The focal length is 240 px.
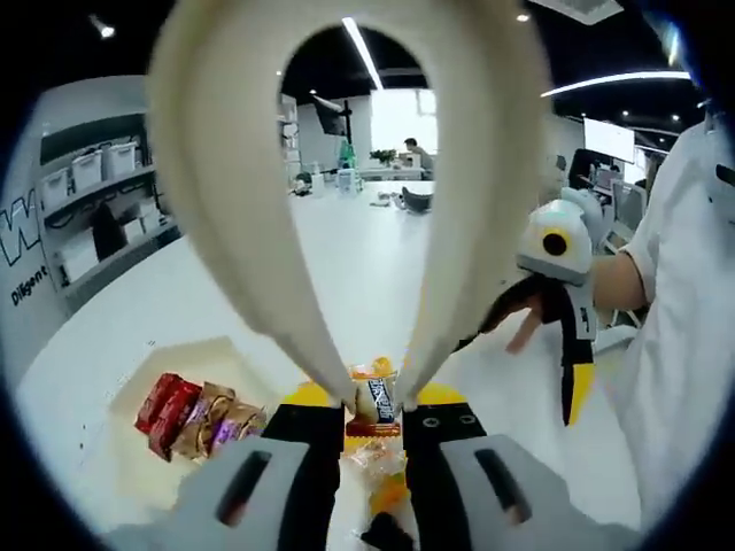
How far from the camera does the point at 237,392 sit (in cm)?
19.2

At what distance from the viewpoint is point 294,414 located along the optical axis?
76 mm

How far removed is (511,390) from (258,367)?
0.857 feet

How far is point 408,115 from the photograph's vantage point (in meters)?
3.710

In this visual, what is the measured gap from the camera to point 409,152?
10.885 feet

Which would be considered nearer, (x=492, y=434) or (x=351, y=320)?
(x=492, y=434)

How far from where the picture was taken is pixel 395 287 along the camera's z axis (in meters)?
0.369

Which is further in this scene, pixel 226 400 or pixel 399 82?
pixel 399 82

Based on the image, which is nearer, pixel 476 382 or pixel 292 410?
pixel 292 410

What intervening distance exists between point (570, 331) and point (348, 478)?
0.710ft

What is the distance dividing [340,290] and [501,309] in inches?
9.21

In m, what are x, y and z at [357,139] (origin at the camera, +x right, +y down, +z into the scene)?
(-0.273, -2.448, 3.897)

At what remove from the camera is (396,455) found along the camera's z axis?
0.135 m

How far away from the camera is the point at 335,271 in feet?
1.404

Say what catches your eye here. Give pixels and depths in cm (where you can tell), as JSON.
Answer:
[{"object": "white table", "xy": [379, 265], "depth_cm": 44.2}, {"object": "container", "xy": [149, 379]}, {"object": "small orange-wrapped snack", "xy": [373, 404], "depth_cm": 9.9}]

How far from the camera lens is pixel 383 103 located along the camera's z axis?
370.8 centimetres

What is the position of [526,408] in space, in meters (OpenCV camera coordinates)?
(0.141, 0.122, 0.164)

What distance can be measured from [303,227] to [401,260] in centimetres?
37.2
